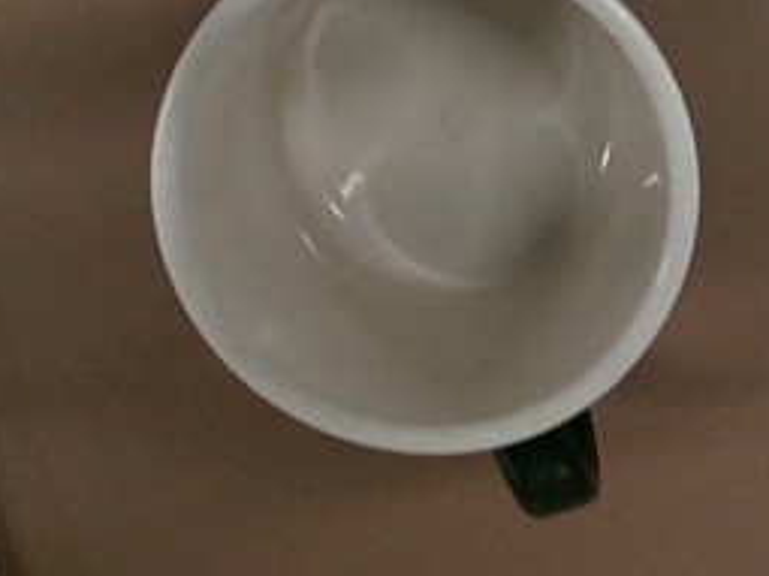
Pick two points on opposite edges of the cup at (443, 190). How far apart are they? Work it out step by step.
Real size: about 9.7 cm
Edges: (169, 81), (679, 285)
Size in the image = sqrt((679 - 169)^2 + (285 - 81)^2) = 549 px
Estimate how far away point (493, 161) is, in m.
0.285
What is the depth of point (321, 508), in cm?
31.5
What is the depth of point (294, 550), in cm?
31.9
